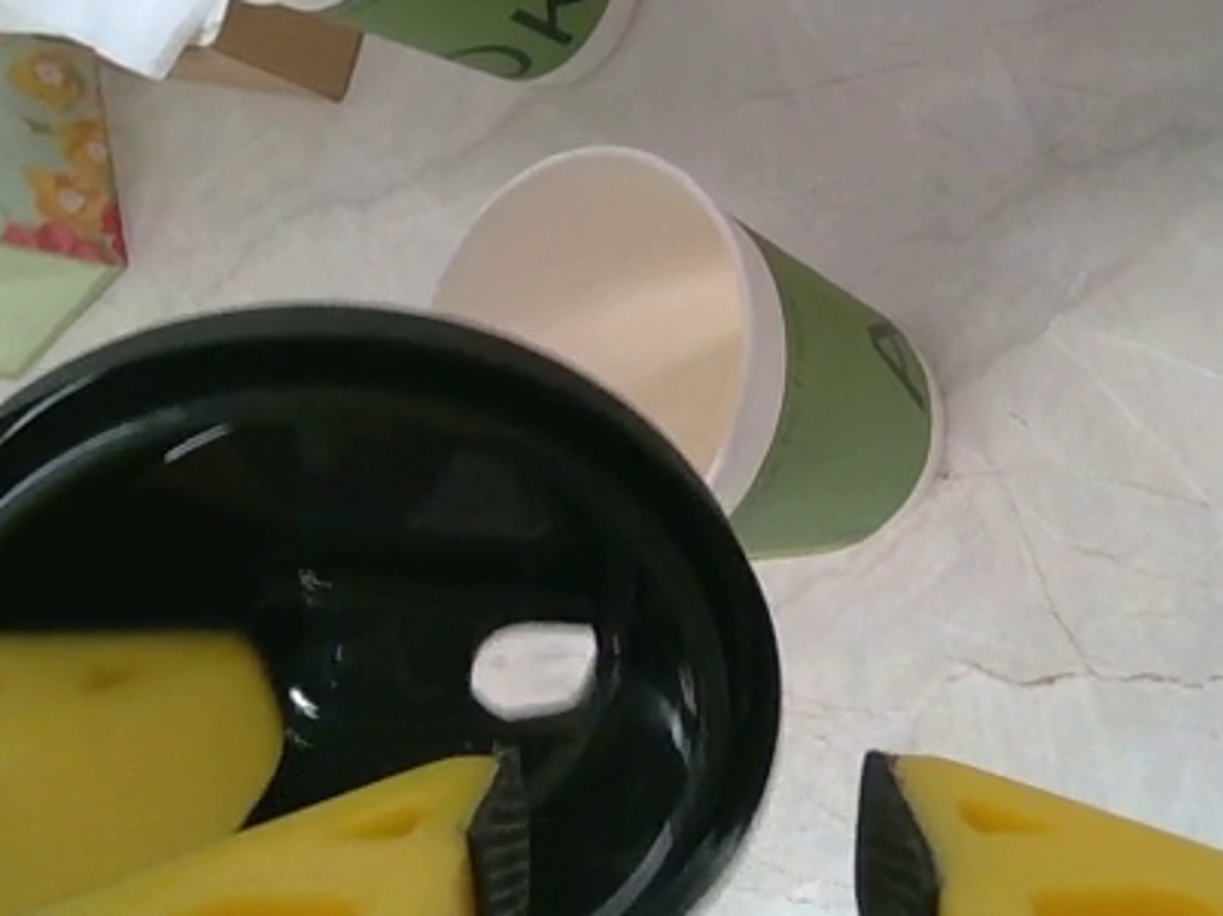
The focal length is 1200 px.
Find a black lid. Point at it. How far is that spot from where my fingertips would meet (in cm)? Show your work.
Where the fingertips would meet: pixel (689, 817), depth ~ 9.3 cm
Black lid: pixel (363, 491), depth ~ 11.6 cm
Forward = object depth - fingertip depth = 11.6 - 9.3 = 2.3 cm
Right of the fingertips ~ -3.1 cm
Down from the fingertips ~ -2.3 cm
Straight-line distance = sqrt(forward**2 + right**2 + down**2) = sqrt(2.3**2 + (-3.1)**2 + (-2.3)**2) = 4.5 cm
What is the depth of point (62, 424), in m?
0.102
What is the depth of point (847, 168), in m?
0.330
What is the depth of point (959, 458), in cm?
29.7
